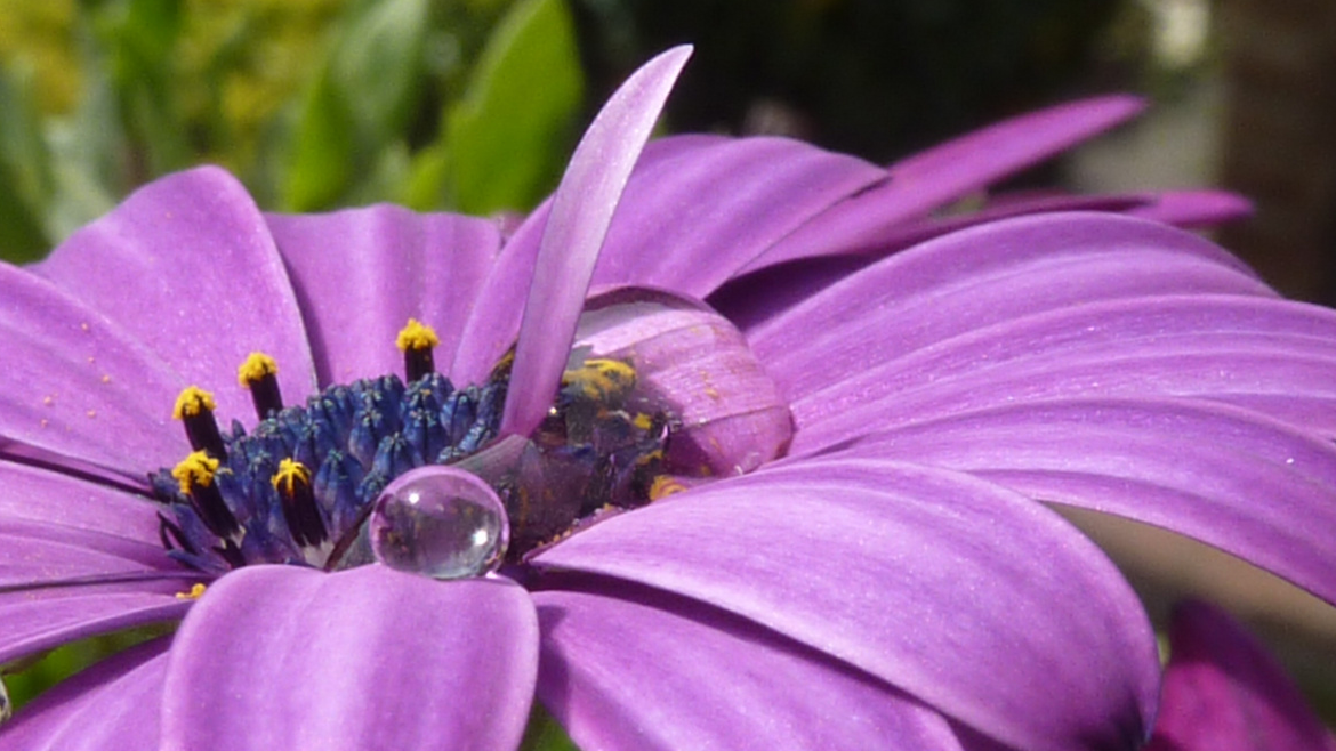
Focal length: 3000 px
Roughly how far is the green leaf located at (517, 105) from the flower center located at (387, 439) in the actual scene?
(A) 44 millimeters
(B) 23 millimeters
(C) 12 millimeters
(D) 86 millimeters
A
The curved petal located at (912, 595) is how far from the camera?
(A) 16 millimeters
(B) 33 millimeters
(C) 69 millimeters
C
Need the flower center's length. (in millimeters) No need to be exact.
16 millimeters
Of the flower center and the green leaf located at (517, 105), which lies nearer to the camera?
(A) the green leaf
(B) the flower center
B
